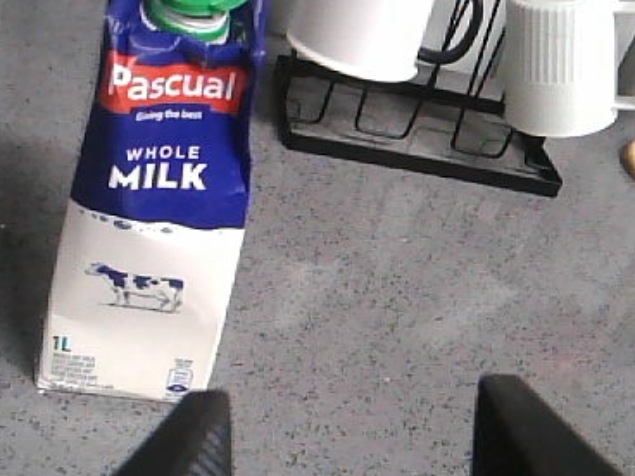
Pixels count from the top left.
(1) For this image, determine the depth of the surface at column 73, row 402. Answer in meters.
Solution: Its depth is about 0.382 m.
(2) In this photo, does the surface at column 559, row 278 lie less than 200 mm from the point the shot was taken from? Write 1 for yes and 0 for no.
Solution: 0
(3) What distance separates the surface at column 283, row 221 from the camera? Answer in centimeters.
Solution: About 54.0 cm from the camera.
